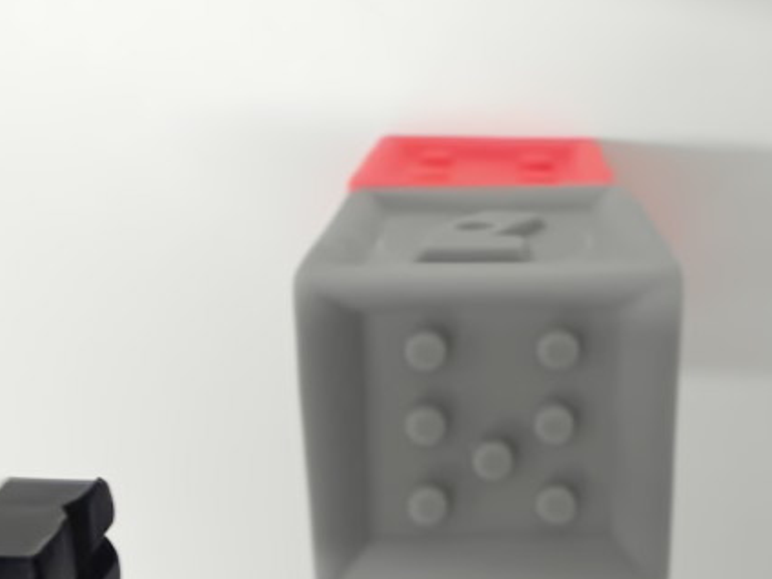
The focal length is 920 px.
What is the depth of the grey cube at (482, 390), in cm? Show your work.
Actual size ≈ 5.4 cm
Edge pixels: (301, 390), (674, 390)
Size in pixels = 674 − 301 = 373 px
Distance = focal length × actual size ÷ size in pixels = 920 × 5.4 ÷ 373 = 13.3 cm
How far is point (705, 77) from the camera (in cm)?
22.6
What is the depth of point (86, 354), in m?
0.25
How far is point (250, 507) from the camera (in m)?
0.26
